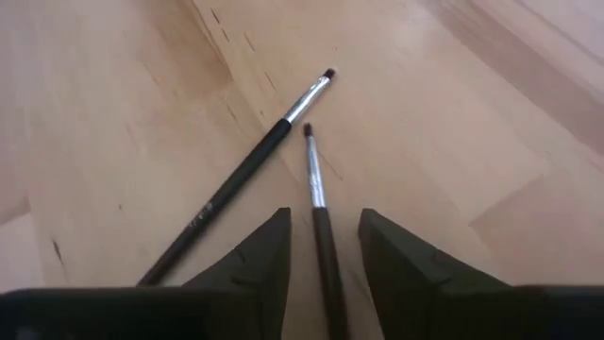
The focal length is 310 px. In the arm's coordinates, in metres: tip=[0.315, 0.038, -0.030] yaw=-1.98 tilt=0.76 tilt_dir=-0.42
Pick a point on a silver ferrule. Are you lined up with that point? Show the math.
Silver ferrule: pixel (309, 97)
Spot straight below the gripper: (328, 223)
Offset right in the image ≈ -0.007 m
Offset up in the image ≈ 0.055 m
Image right, in the arm's axes = (cos(yaw), sin(yaw)) = (cos(-1.98), sin(-1.98)) = (-0.398, -0.917)
Image up, in the arm's axes = (-sin(yaw), cos(yaw)) = (0.917, -0.398)
Move = offset right · image right + offset up · image up = -0.007 · (-0.398, -0.917) + 0.055 · (0.917, -0.398) = (0.053, -0.015) m
Target = tip + move = (0.315, 0.038) + (0.053, -0.015) = (0.368, 0.023) m
Length of the move = √(0.053² + (-0.015)²) = 0.055 m
Lined up (within 0.02 m)? 0.055 ≥ 0.02, so no
